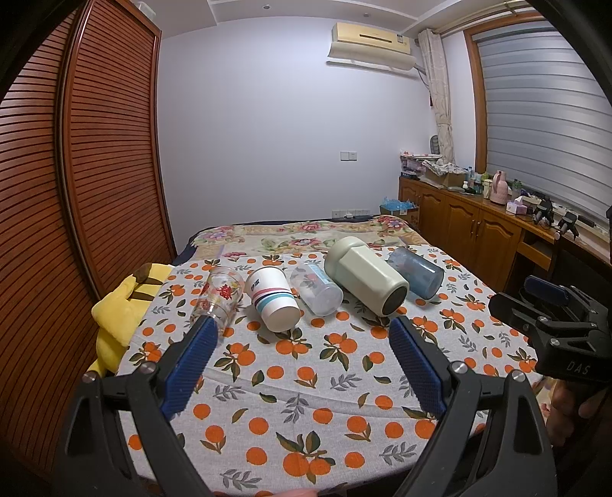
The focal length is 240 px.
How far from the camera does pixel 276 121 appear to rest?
1.919m

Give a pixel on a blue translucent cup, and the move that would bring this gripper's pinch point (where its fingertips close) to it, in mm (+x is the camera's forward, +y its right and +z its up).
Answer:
(416,272), offset (241, 195, 3)

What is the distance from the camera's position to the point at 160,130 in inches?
68.45

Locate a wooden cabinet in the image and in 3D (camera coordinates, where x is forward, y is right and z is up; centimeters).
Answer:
(477, 229), at (130.0, 121.1, 17.4)

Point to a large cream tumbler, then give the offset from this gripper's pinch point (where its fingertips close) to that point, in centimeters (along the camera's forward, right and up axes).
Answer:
(365, 281), offset (20.7, 9.1, -0.5)

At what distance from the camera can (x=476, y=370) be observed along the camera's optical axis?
22.4cm

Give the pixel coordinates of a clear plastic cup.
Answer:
[315,293]

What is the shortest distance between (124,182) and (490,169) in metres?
2.583

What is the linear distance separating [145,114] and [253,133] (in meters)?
1.202

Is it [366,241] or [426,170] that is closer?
[366,241]

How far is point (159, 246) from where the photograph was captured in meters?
1.107

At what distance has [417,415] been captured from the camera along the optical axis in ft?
0.616

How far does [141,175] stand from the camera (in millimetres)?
913

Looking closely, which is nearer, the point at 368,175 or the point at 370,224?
the point at 370,224

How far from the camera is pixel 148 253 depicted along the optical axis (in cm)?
98.1

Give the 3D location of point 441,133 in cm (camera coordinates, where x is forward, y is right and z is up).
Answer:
(177.8, 134.6, 117.3)

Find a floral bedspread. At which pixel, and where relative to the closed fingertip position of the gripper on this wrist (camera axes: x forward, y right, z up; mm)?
(306, 237), offset (1223, 13, 131)

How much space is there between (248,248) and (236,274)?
85.9 centimetres

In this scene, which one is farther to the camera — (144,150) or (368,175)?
(368,175)

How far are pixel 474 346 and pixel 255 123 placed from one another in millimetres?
2234

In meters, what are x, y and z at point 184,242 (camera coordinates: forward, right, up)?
(2.277, -1.278, 0.120)

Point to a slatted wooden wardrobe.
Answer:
(77, 190)

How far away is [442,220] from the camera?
5.521 ft
